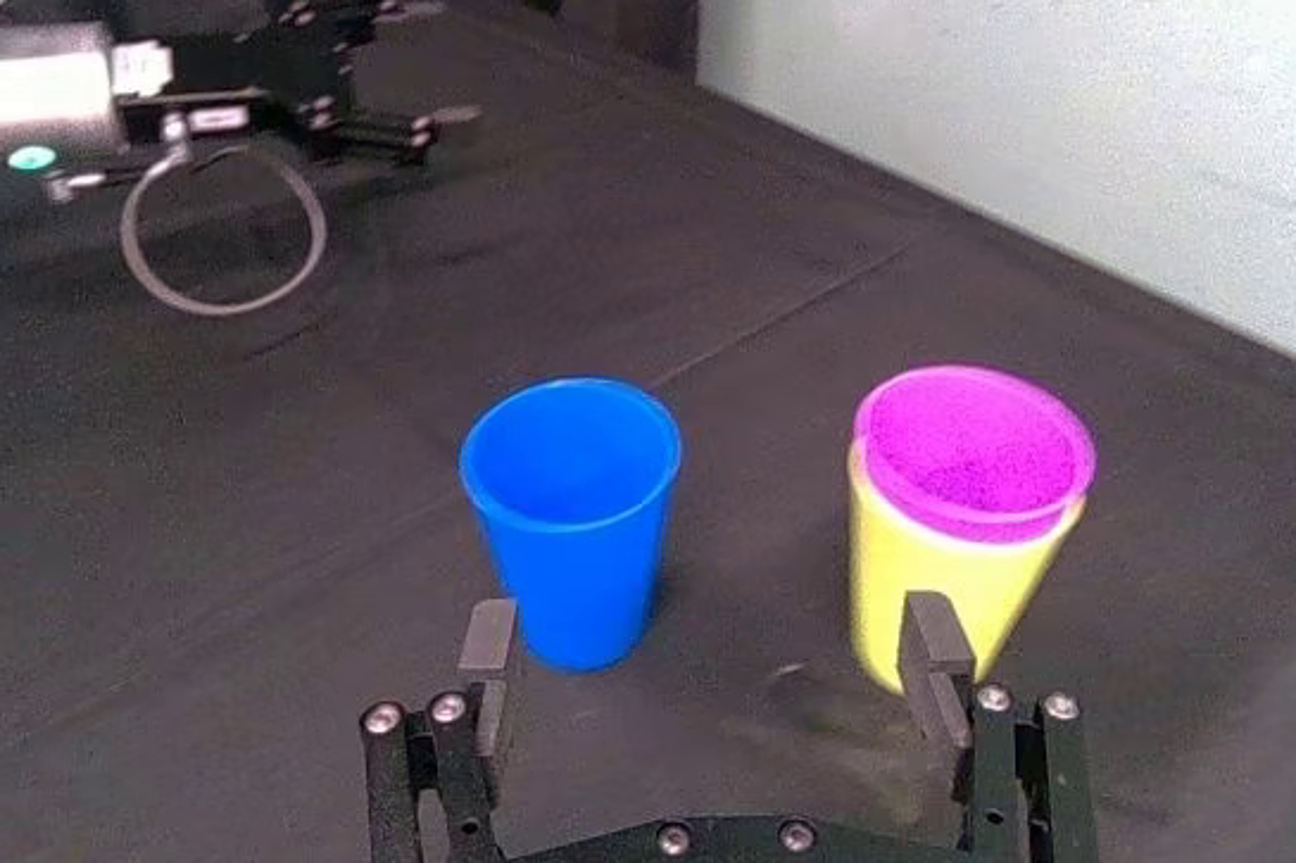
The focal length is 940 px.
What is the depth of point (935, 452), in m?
0.301
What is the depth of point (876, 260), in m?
0.515
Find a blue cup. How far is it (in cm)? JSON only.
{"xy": [571, 462], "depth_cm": 32.0}
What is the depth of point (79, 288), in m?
0.493
